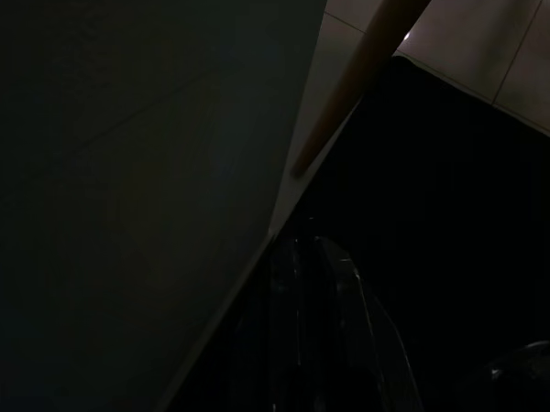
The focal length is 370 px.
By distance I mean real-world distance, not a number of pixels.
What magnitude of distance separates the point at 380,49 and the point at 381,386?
18.96 inches

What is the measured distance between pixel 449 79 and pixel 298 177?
0.455m

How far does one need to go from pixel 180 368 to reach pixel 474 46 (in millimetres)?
980

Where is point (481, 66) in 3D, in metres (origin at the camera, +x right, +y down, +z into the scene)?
(0.505, -0.342, 0.887)

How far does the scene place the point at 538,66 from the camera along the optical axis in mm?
893

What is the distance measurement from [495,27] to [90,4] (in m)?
1.104

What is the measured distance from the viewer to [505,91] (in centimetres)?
87.2

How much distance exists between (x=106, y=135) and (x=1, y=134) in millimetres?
42

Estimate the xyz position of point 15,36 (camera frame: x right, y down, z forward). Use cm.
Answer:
(-5.4, -3.5, 7.7)

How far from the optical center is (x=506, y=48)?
90.7 cm

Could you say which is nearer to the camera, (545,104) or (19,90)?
(19,90)

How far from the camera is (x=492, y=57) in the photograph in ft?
2.943

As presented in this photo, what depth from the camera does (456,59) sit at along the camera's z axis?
885 mm

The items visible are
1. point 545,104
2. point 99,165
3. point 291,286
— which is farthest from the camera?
point 545,104

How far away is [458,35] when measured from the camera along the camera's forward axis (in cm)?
90.8

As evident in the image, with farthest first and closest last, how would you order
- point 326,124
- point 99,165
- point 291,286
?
point 326,124, point 99,165, point 291,286

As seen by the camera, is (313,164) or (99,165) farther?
(313,164)

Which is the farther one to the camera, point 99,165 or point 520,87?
point 520,87

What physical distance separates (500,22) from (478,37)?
0.277ft

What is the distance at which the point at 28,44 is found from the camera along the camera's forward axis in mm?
81

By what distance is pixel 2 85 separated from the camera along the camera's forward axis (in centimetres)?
8.1

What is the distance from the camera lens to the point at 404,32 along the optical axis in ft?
1.460

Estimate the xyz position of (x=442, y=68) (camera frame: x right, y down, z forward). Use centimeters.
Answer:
(40.4, -33.3, 87.8)
